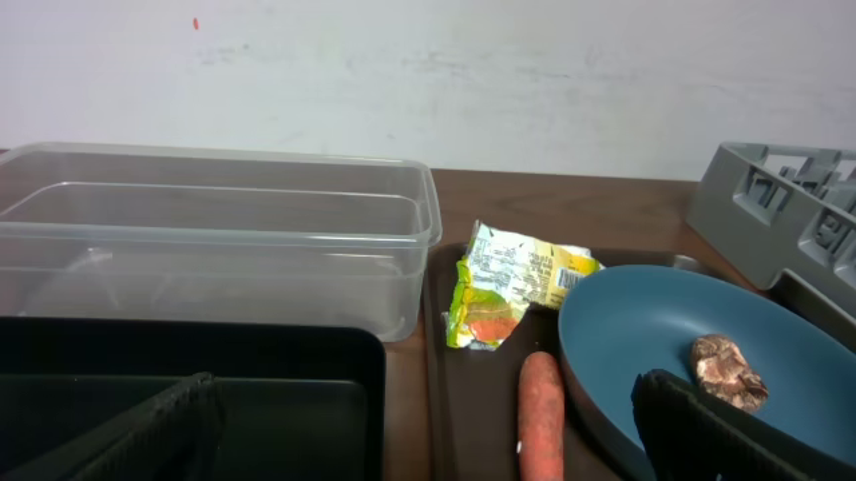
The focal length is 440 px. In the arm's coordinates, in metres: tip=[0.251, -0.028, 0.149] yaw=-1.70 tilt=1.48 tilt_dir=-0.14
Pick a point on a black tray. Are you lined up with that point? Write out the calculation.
Black tray: at (301, 374)
Going straight down, the gripper lands: below the image
Error right in the image ≈ -0.069 m
Error up in the image ≈ 0.134 m
Image right, in the arm's axes = (cos(yaw), sin(yaw)) = (cos(-1.70), sin(-1.70)) = (-0.129, -0.992)
Image up, in the arm's axes = (-sin(yaw), cos(yaw)) = (0.992, -0.129)
Move = error right × image right + error up × image up = -0.069 × (-0.129, -0.992) + 0.134 × (0.992, -0.129) = (0.142, 0.051) m
Target = tip + move = (0.251, -0.028) + (0.142, 0.051) = (0.393, 0.023) m
Length of the move = √(0.142² + 0.051²) = 0.151 m
Lined up (within 0.02 m)? 0.151 ≥ 0.02, so no
